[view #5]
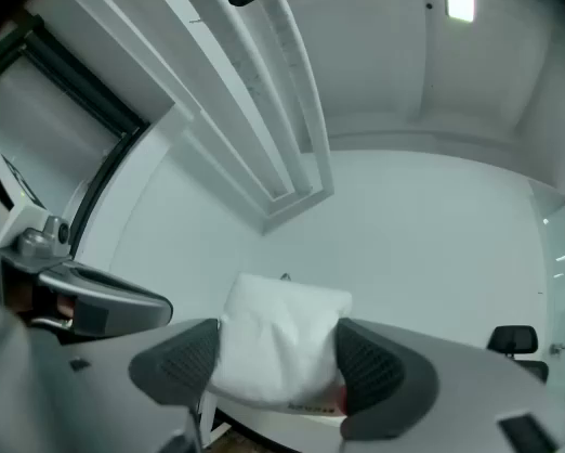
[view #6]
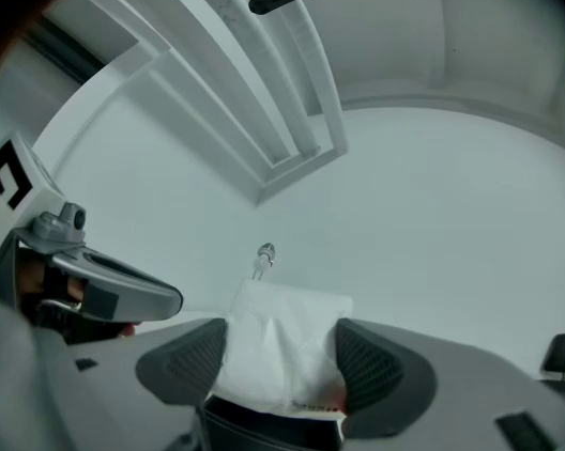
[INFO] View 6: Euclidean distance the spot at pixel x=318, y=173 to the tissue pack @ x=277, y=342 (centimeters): 97.1
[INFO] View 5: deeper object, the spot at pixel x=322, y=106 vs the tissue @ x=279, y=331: spot at pixel x=322, y=106
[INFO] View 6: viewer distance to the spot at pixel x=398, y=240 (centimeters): 59.2
